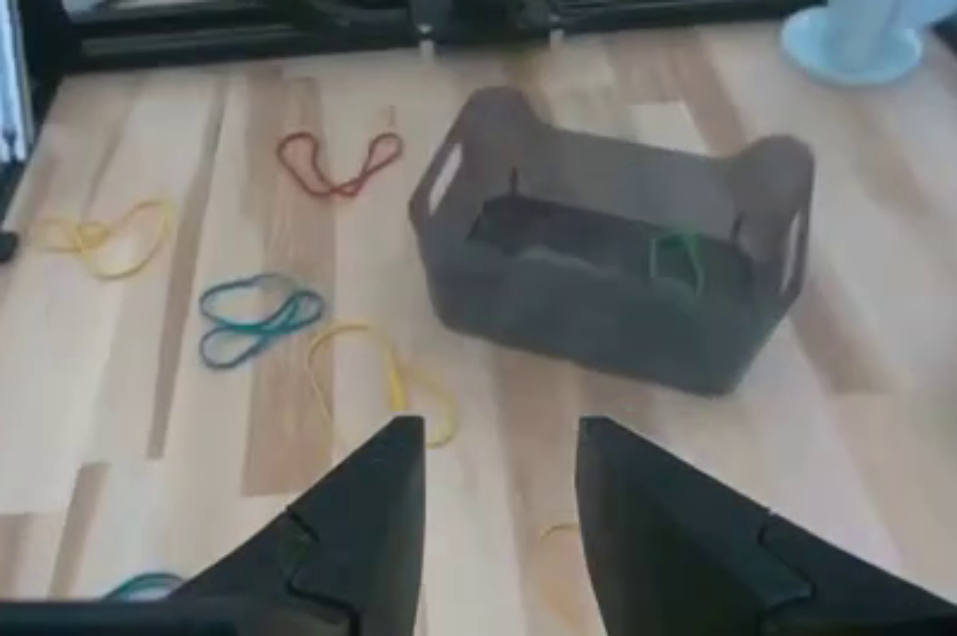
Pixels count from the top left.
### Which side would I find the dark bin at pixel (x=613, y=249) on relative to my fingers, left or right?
right

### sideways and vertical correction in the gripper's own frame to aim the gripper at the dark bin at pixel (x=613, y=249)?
right: 10.3 centimetres and down: 7.8 centimetres

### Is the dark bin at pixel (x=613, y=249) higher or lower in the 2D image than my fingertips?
higher

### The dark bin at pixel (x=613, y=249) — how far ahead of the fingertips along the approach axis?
around 37.5 centimetres

